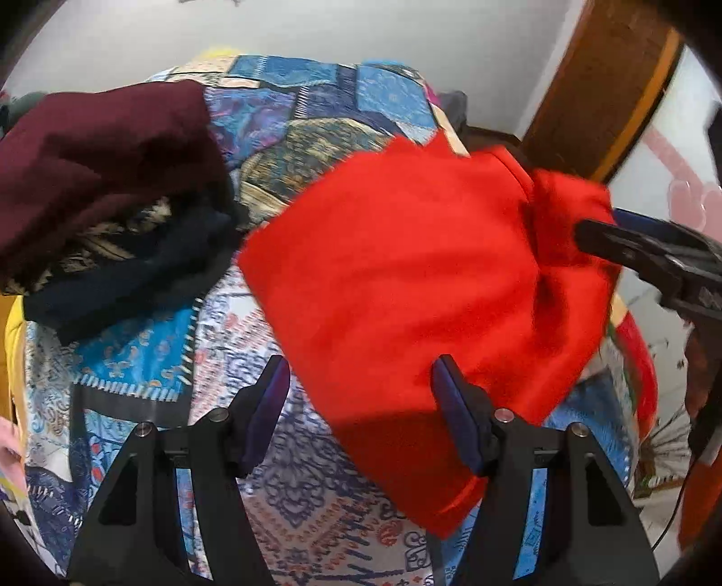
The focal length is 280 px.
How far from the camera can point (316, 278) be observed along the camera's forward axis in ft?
0.519

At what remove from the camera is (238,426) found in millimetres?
69

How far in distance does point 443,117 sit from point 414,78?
0.138 metres

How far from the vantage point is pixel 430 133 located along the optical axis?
1.680ft

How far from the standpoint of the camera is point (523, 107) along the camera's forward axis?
1469 millimetres

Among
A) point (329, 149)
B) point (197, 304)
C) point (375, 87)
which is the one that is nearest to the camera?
point (197, 304)

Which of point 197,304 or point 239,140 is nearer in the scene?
point 197,304

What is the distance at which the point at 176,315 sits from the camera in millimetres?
231

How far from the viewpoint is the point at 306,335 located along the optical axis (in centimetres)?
15.3

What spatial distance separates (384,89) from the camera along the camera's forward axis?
1.715ft

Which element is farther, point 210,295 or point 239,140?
point 239,140

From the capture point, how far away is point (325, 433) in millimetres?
151

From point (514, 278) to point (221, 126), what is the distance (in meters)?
0.451

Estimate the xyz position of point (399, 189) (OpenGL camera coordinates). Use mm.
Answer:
(23, 65, -167)

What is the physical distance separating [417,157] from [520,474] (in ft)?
0.642

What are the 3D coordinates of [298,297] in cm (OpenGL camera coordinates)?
(-3.8, -0.4, -16.1)

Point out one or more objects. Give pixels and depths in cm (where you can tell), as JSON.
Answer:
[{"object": "patchwork bedspread", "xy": [316, 117]}, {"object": "red garment", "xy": [420, 271], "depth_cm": 14.2}]
